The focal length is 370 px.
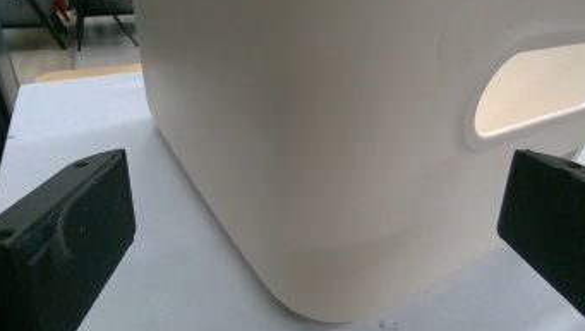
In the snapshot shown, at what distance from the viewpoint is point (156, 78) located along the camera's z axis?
0.814 ft

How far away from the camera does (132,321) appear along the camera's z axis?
0.167 meters

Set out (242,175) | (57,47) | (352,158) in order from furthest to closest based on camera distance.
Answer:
(57,47)
(242,175)
(352,158)

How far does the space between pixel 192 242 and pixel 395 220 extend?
4.74 inches

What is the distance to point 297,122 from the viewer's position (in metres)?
0.112

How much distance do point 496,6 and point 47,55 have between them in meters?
2.784

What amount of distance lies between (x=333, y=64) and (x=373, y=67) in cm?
1.0

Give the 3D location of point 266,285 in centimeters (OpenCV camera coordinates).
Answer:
(-1.2, 5.6, 17.4)

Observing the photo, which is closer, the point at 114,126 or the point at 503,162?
the point at 503,162

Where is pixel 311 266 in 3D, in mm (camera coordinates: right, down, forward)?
(7, 39, 144)

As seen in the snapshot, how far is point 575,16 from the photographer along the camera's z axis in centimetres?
13.1

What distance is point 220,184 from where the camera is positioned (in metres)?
0.187

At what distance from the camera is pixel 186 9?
16.4 centimetres

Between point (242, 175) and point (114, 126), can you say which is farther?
point (114, 126)

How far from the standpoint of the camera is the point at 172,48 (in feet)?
0.649

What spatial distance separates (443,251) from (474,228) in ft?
0.066

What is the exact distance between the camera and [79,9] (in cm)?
247.6

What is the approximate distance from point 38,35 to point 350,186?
3.334 m

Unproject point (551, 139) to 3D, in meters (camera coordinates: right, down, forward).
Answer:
(0.119, -0.012, 0.175)

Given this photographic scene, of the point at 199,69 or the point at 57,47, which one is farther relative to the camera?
the point at 57,47

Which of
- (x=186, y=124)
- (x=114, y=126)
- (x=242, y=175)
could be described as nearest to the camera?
(x=242, y=175)

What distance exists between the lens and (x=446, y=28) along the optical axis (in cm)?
10.0

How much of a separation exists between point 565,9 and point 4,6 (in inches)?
112.52
